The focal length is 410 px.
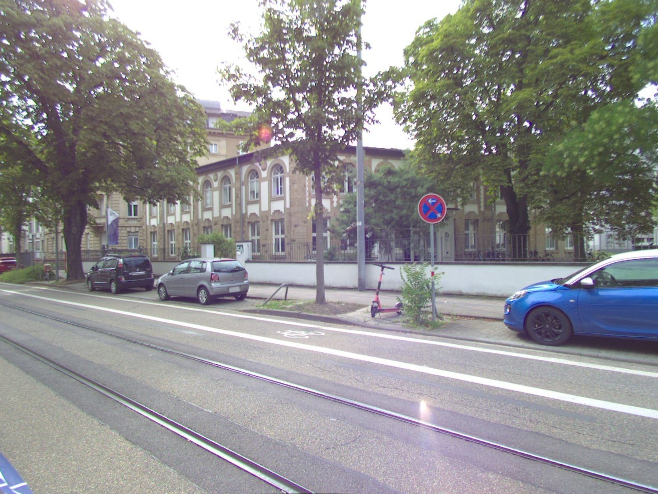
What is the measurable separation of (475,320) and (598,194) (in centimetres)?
1169

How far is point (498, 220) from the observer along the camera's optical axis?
104 feet

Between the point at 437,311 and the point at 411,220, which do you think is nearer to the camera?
the point at 437,311

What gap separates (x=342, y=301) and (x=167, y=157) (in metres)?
17.5

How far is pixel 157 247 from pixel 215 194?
9.61 metres

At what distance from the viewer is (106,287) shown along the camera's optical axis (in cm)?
1735

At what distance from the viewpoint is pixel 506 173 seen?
62.8 ft

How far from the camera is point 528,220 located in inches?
855

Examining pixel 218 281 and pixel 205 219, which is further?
pixel 205 219

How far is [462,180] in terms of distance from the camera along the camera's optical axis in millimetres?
20258

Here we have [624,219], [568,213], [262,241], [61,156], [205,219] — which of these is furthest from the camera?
[205,219]

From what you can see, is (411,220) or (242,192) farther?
(242,192)

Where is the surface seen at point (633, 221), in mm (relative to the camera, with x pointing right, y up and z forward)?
(11703, 968, 16371)

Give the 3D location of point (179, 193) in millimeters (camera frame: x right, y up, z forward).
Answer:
(-7792, 2705, 21039)

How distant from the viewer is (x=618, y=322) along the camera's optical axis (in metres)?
6.16

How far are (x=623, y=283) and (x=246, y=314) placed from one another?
7945mm

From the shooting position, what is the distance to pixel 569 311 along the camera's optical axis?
6.57m

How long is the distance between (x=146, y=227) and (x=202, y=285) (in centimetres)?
2834

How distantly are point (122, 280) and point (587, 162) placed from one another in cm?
1844

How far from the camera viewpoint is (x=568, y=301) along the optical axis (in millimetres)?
6511

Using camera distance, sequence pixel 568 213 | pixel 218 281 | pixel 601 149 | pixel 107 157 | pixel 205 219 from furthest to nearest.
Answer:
pixel 205 219 > pixel 107 157 > pixel 568 213 > pixel 601 149 > pixel 218 281

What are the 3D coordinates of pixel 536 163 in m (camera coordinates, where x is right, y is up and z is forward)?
(8.77, 3.43, 17.77)

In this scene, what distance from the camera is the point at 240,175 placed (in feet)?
93.9
